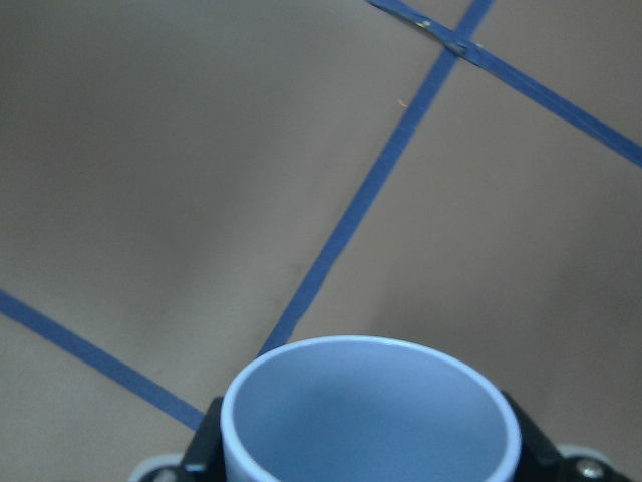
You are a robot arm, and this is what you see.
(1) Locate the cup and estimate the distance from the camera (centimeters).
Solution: (x=369, y=422), 16cm
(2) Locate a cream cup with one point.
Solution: cream cup not visible
